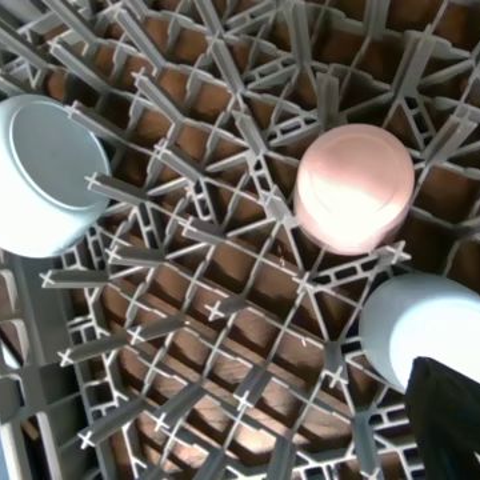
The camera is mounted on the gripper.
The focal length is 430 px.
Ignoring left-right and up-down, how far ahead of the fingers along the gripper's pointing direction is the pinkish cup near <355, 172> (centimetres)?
14.2 cm

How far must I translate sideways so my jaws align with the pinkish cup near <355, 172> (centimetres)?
right: 8.5 cm

